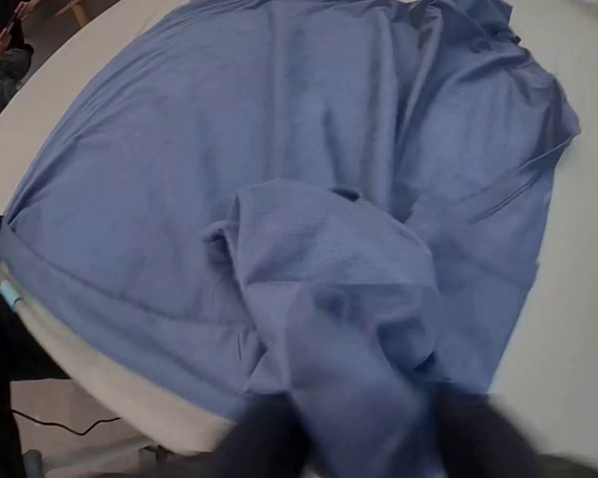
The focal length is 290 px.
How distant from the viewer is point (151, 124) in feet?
0.866

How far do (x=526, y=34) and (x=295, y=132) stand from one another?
0.407 metres

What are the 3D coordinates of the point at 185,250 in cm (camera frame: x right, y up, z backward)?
(-7.6, -0.6, -19.1)

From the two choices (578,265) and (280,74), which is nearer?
(578,265)

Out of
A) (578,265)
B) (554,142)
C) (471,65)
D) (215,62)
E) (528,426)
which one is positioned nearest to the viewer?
(528,426)

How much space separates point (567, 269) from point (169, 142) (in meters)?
0.335

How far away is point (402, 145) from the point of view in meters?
0.200

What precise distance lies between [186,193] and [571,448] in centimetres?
32.6

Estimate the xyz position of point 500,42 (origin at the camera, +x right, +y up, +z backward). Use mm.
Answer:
(220, 248, -244)

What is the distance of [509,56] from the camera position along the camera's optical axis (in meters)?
0.225

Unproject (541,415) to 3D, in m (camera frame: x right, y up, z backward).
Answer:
(0.140, -0.108, -0.111)

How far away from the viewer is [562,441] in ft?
0.325

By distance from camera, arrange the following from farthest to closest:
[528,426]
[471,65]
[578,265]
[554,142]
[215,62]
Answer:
[215,62], [471,65], [554,142], [578,265], [528,426]

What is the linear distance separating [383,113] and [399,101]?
2.7 centimetres

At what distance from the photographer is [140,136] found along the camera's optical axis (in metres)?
0.259

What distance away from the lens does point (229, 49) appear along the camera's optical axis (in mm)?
304

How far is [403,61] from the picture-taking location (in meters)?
0.242

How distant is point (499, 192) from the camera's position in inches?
6.59

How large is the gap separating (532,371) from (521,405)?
0.023m

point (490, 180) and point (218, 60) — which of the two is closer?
point (490, 180)

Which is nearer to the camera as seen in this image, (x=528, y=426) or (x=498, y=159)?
(x=528, y=426)

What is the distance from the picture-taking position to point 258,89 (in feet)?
0.843

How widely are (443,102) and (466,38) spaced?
131mm
